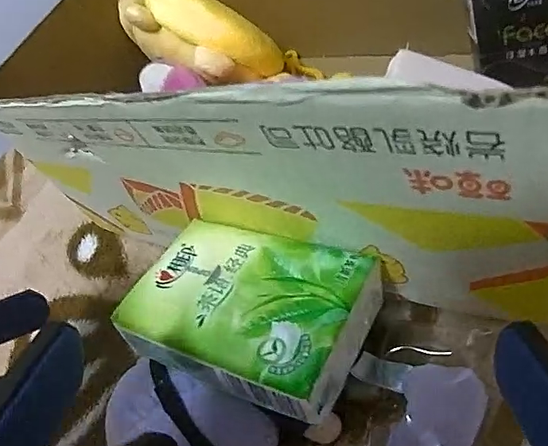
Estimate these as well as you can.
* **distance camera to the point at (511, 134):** 0.083 m
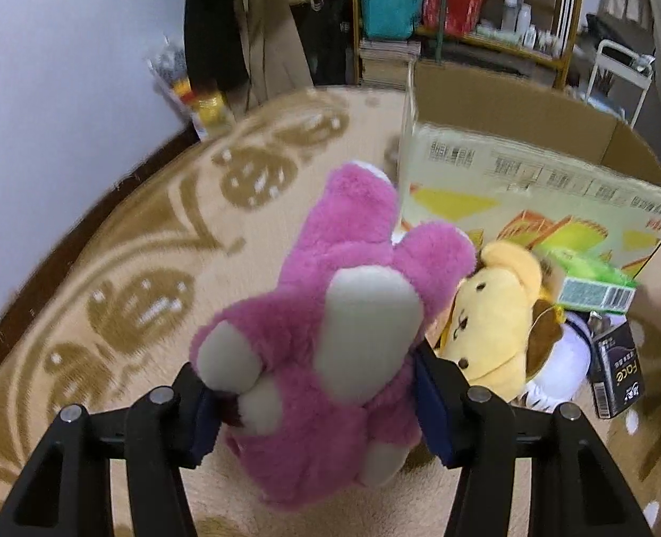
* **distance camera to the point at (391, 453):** 0.089 m
